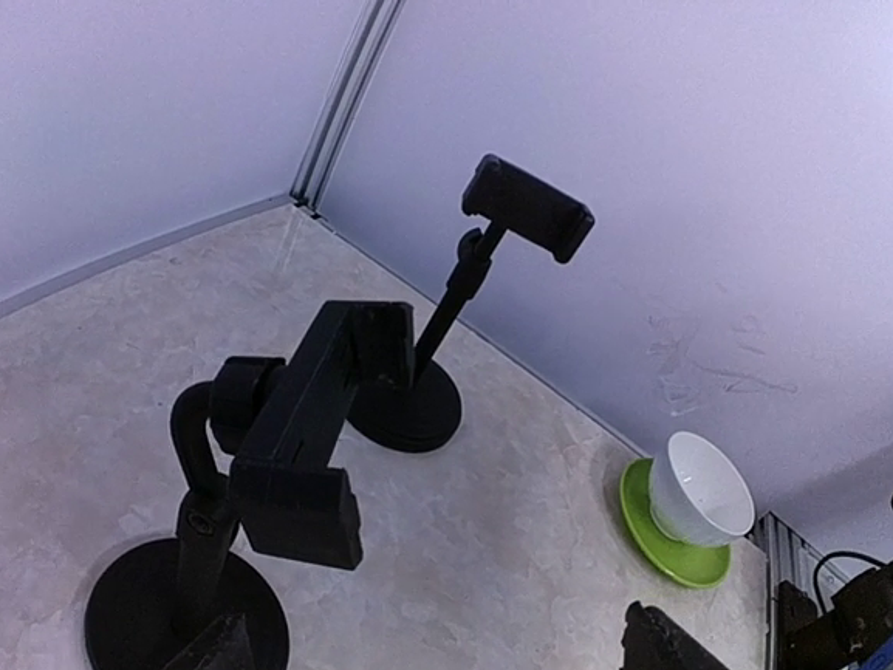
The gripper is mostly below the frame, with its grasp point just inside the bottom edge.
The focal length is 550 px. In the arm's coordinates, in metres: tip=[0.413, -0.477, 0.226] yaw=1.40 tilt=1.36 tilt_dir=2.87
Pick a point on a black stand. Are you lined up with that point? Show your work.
Black stand: pixel (418, 418)
Spot straight below the gripper: below the image
Gap right in the image ≈ 0.074 m
Gap up in the image ≈ 0.272 m
Image right, in the arm's axes = (cos(yaw), sin(yaw)) = (cos(1.40), sin(1.40)) = (0.170, 0.985)
Image up, in the arm's axes = (-sin(yaw), cos(yaw)) = (-0.985, 0.170)
Move = gap right × image right + gap up × image up = 0.074 × (0.170, 0.985) + 0.272 × (-0.985, 0.170) = (-0.255, 0.119) m
Target = tip + move = (0.413, -0.477) + (-0.255, 0.119) = (0.158, -0.358) m
Length of the move = √((-0.255)² + 0.119²) = 0.281 m
Lined up (within 0.02 m)? 0.281 ≥ 0.02, so no
